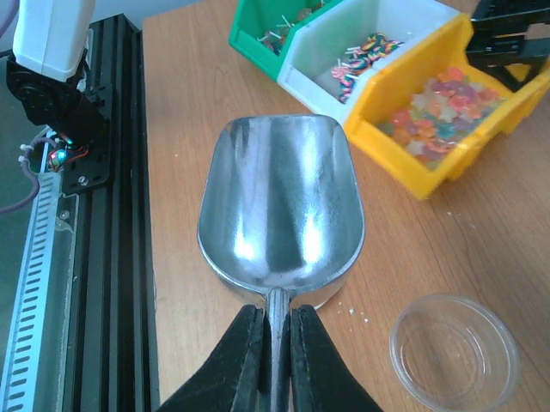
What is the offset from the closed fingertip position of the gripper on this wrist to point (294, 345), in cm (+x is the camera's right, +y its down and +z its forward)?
(0.3, -0.3, -2.1)

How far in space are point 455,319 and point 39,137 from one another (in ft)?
1.978

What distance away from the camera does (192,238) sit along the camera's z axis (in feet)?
1.271

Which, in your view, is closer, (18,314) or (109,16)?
(18,314)

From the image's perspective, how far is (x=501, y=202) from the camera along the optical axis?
0.344 meters

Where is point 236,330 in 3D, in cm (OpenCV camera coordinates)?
(-0.9, 2.8, 7.6)

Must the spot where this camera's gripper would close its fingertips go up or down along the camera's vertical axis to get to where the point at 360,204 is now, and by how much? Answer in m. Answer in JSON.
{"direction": "up", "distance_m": 0.034}

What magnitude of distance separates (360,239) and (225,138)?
0.065 metres

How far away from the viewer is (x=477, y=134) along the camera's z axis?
0.290 metres

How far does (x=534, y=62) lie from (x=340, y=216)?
0.307 metres

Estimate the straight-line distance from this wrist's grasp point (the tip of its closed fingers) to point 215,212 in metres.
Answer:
0.043

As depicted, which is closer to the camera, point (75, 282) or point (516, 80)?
point (516, 80)

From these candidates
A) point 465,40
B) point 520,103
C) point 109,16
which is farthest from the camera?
point 109,16

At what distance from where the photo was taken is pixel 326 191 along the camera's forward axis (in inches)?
4.77

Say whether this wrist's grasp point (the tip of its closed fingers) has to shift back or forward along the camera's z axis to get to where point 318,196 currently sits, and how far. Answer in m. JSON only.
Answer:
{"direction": "forward", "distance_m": 0.025}

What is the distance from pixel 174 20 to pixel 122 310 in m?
0.505

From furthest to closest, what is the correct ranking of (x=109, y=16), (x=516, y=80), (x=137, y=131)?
(x=109, y=16) → (x=137, y=131) → (x=516, y=80)

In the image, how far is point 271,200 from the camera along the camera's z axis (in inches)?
4.70

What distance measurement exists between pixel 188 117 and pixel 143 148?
7.9 cm

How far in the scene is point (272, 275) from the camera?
0.343 ft

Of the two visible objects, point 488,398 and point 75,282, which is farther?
point 75,282

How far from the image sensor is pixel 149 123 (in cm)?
48.6

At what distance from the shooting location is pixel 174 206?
412 mm

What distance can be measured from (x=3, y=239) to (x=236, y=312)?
1.125ft

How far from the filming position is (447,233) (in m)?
0.339

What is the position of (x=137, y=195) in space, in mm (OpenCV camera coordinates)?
(-182, -13, 442)

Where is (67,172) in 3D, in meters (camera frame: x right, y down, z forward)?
(-0.287, -0.045, 0.460)
